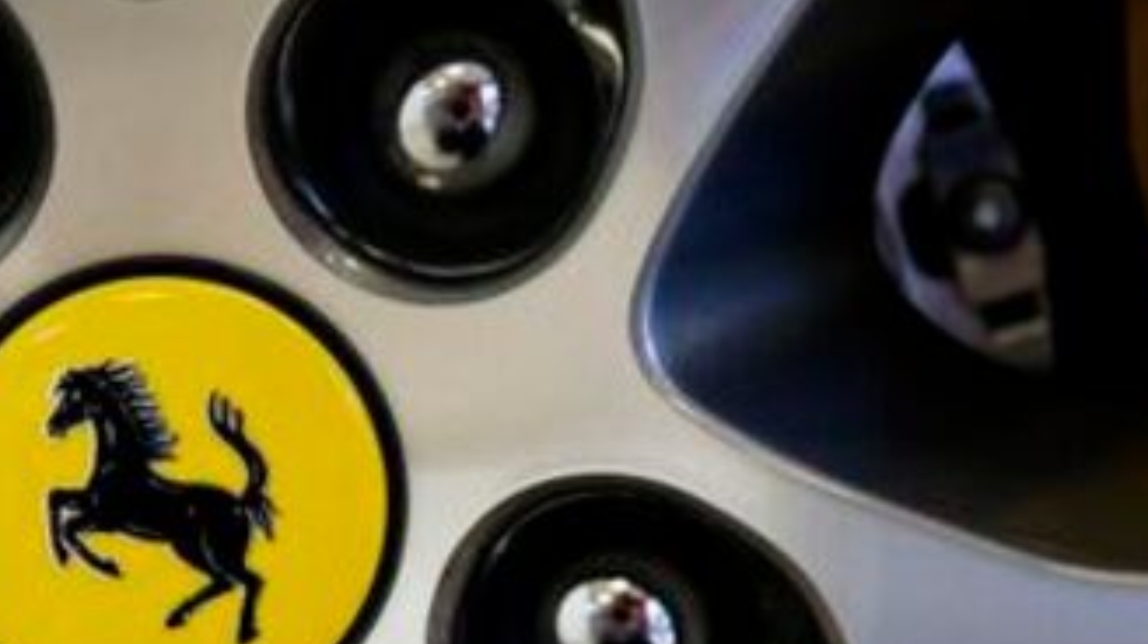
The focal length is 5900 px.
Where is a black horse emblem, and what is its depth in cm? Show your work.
Pixel: (155, 495)
Edge pixels: (57, 376), (257, 638)
Apparent size = sqrt((257 - 57)**2 + (638 - 376)**2) = 330 px
Real size ~ 4.7 cm
Distance from the camera = focal length * real size / apparent size = 5900 * 4.7 / 330 = 84.0 cm
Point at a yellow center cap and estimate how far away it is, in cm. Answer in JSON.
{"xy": [162, 502], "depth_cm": 84.8}
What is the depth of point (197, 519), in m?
0.847
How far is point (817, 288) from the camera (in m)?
0.854
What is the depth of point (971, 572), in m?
0.811
